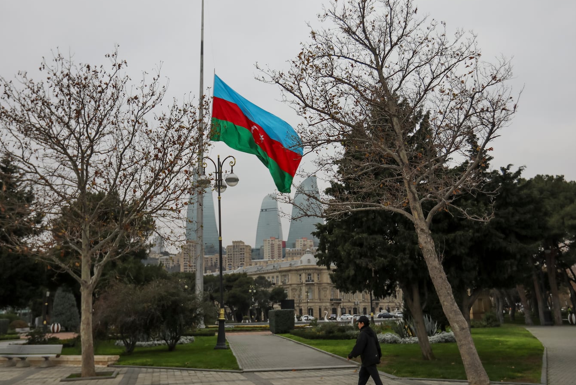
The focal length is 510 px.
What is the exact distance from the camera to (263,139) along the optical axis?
21.6 m

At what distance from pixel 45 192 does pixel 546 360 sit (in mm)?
15597

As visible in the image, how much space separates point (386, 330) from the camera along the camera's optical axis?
27031 mm

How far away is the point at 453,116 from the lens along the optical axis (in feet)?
36.3

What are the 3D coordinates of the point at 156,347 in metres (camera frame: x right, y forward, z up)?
(-5.90, 23.02, -6.92)

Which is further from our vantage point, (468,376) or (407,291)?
(407,291)

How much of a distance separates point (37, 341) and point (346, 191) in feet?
58.0

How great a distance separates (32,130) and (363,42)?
914cm

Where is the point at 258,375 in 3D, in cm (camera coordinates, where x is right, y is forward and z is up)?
(-81, 1406, -498)

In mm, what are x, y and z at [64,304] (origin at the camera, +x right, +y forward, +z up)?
(-18226, 41792, -9138)

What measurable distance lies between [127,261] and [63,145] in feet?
74.6

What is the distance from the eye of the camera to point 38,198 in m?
14.8

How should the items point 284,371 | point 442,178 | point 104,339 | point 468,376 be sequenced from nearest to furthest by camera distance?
1. point 468,376
2. point 442,178
3. point 284,371
4. point 104,339

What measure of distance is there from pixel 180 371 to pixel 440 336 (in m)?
11.6

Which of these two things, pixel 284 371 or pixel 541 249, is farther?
pixel 541 249

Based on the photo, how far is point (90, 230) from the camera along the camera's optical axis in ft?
52.4

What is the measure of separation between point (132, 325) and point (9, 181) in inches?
309

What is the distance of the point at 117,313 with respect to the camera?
750 inches

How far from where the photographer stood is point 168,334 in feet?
69.0

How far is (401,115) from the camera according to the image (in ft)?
38.3

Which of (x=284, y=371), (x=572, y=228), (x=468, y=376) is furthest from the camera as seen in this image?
(x=572, y=228)

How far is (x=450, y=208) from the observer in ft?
49.2

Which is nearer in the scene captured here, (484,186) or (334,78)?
(334,78)
